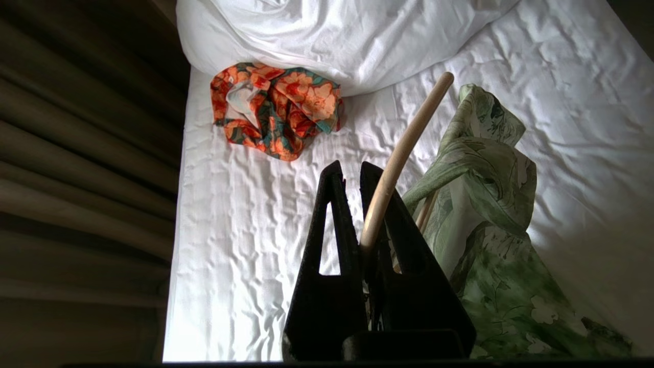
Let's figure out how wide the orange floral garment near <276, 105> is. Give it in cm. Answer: 22.6 cm
